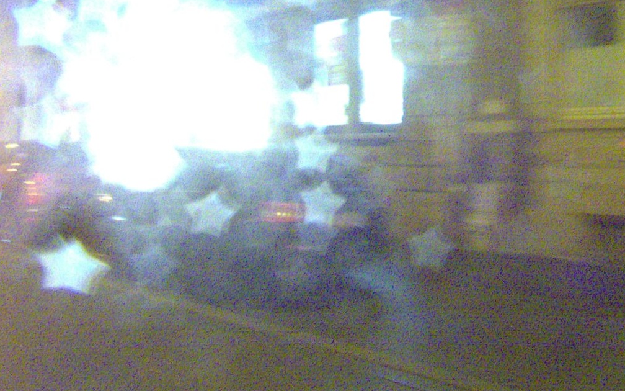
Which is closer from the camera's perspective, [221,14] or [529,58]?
[529,58]

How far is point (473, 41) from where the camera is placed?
6366 mm

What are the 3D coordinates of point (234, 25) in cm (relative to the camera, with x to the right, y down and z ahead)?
(-148, -318, 1173)

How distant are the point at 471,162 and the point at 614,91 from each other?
2064mm

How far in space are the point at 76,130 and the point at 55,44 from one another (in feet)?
7.69

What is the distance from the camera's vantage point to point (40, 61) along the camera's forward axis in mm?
17817

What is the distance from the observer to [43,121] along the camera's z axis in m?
17.9

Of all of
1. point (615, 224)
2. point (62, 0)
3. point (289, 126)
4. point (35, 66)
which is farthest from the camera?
point (35, 66)

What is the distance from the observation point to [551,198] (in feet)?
24.5

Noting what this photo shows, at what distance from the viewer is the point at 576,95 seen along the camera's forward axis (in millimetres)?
7565

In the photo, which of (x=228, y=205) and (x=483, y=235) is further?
(x=483, y=235)

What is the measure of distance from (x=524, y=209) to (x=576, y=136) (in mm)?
1103

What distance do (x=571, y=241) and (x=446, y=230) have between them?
167 centimetres

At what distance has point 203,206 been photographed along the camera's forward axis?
19.5ft

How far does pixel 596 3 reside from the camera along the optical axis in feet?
23.7

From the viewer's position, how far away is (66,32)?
53.6 feet

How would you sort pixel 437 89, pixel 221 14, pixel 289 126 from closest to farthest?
pixel 437 89 < pixel 289 126 < pixel 221 14

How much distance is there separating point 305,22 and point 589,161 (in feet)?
17.3

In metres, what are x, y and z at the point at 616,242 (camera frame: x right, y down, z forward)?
(3.55, 0.54, 7.11)

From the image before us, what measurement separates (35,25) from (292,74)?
1112 cm

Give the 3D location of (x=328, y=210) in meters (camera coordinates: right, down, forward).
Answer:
(0.16, 0.13, 5.91)

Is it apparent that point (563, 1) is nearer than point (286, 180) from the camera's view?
No

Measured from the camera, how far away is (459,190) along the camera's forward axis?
27.5ft
